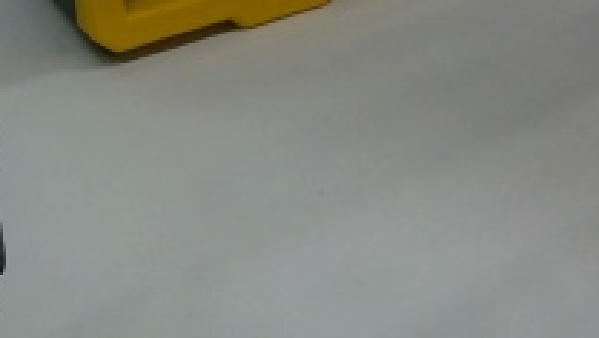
Tell me the distance from the viewpoint to the yellow drawer organizer near (242, 4). Answer in mm. Answer in JSON.
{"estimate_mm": 293}
Looking at this photo, is point (359, 276) farther from the camera than point (485, 1)? Answer in JSON.
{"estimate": false}
What's the range from the camera to point (319, 282) in mm? Answer in JSON.
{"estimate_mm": 198}
